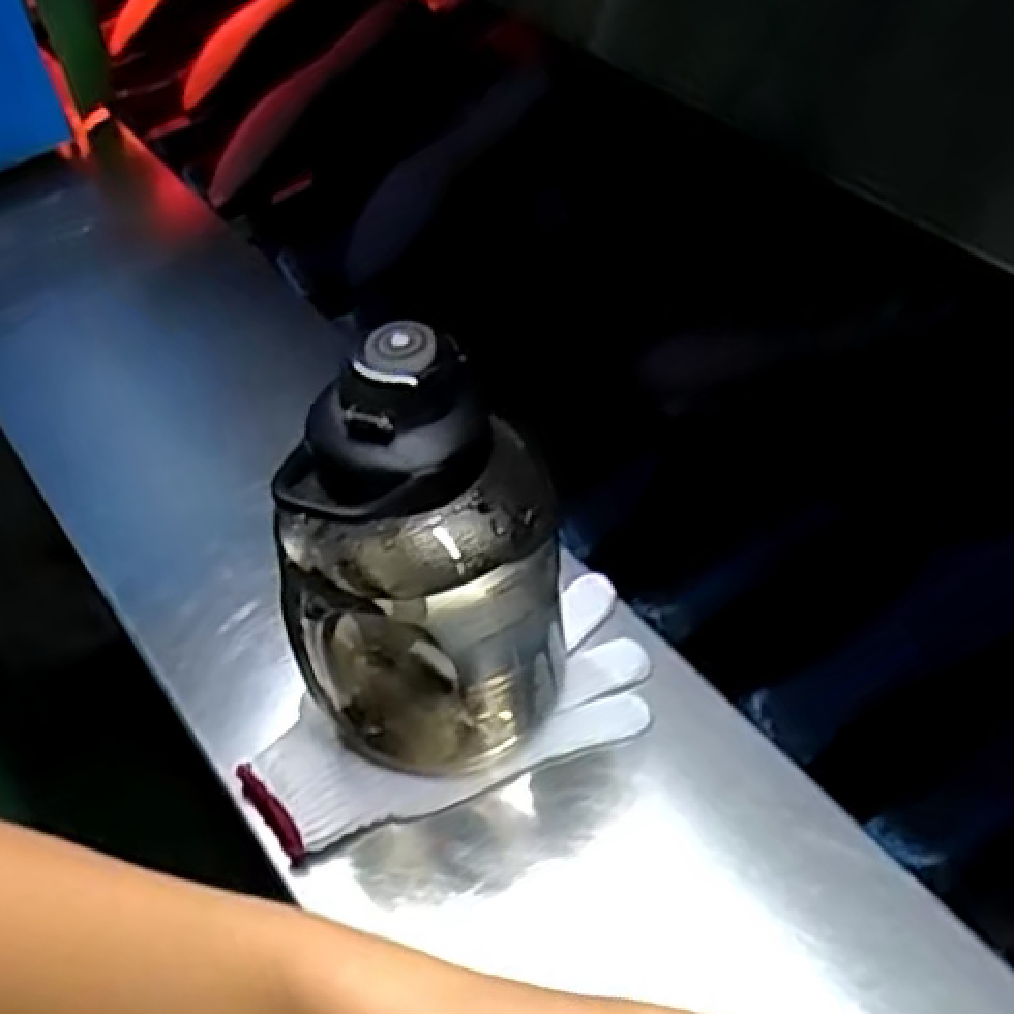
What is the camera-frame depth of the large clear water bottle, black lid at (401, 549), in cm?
54.9
